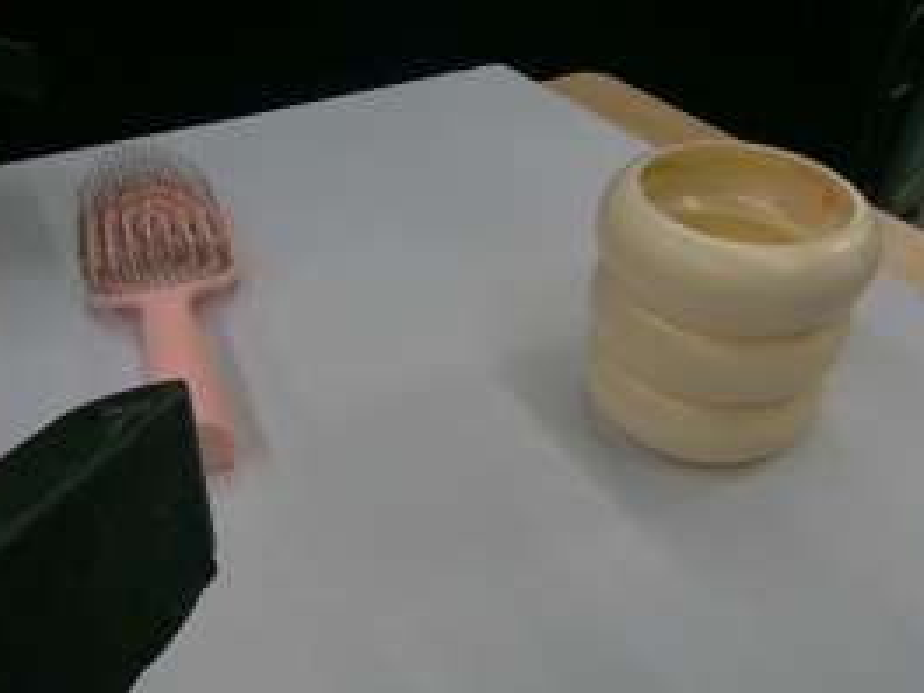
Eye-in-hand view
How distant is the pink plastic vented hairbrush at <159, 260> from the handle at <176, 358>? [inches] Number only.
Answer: 3.4
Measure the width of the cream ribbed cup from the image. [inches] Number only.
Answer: 3.6
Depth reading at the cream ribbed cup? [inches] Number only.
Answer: 9.8
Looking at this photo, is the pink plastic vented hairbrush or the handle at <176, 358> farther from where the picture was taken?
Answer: pink plastic vented hairbrush
